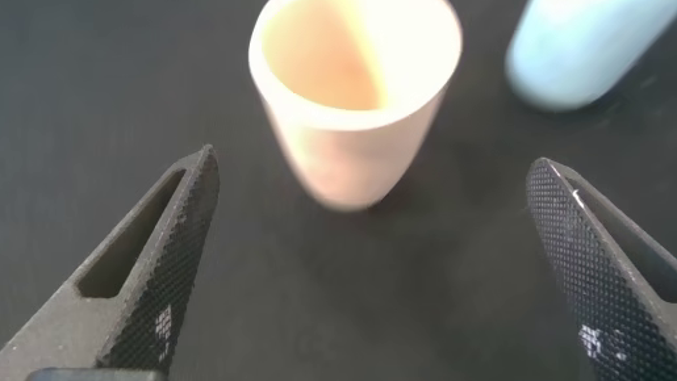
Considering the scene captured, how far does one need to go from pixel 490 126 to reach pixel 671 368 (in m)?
0.194

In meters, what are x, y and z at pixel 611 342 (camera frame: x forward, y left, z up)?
(0.085, -0.055, -0.031)

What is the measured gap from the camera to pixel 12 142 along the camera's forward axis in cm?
25.8

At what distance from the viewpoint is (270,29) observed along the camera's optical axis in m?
0.164

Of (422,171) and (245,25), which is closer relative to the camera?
(422,171)

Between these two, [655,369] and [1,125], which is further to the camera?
[1,125]

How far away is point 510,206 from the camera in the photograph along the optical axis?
0.759ft

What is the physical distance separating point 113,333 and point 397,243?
0.167 m

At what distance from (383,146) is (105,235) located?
0.160 metres

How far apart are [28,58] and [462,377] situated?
1.101 ft

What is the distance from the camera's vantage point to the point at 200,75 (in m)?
0.275

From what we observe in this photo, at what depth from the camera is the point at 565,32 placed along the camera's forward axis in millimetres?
215

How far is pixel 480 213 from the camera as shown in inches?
9.03

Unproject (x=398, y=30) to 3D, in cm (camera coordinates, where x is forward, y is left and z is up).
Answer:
(17.9, -2.6, 6.7)

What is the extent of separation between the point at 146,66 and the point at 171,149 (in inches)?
2.76

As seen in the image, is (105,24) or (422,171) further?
(105,24)

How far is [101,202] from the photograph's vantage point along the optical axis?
0.239 metres

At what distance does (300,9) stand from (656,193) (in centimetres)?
22.0

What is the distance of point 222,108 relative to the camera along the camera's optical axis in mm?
262

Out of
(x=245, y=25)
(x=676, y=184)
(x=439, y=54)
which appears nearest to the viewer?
(x=439, y=54)

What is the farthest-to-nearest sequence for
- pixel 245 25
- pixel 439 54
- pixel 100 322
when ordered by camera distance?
1. pixel 245 25
2. pixel 439 54
3. pixel 100 322

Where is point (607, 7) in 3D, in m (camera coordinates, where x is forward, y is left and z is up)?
(0.193, -0.124, 0.084)

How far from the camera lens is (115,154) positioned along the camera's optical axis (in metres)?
0.253
